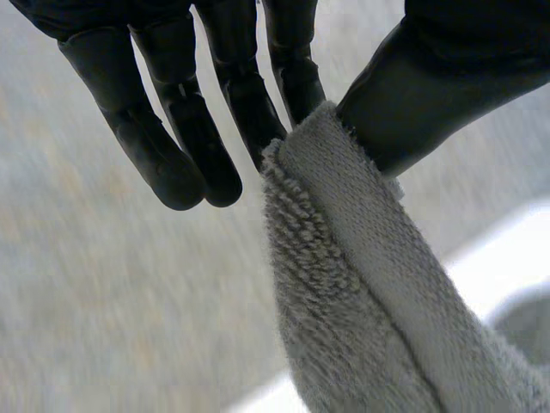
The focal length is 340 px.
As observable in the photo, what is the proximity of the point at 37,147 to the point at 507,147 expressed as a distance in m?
1.008

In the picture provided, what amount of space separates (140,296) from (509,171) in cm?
89.2

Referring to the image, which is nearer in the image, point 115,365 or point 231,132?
point 115,365

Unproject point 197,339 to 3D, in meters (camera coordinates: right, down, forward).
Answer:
(-0.124, 0.206, 0.532)

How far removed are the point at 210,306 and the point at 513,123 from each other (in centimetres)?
88.1

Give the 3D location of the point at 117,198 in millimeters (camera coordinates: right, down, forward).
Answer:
(-243, -17, 515)

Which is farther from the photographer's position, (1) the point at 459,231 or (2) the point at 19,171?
(1) the point at 459,231

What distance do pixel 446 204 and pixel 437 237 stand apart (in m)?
0.081

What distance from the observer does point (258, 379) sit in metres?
0.558

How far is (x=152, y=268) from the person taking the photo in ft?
1.710

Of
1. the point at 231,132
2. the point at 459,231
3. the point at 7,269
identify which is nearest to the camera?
the point at 7,269

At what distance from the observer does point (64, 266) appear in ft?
1.575

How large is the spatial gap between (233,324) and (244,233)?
15.2cm

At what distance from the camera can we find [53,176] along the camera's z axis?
0.488 metres

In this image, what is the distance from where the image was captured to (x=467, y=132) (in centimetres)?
80.8

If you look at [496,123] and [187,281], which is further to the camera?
[496,123]

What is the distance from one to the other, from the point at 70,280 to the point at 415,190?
0.662 meters

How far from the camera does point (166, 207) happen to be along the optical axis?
1.769 ft

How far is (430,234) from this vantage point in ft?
2.390

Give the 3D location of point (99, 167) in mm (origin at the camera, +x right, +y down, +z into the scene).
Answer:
(-269, -64, 512)

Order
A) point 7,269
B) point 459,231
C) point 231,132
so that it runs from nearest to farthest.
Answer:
point 7,269, point 231,132, point 459,231

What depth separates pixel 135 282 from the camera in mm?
510

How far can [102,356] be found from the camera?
0.483 m
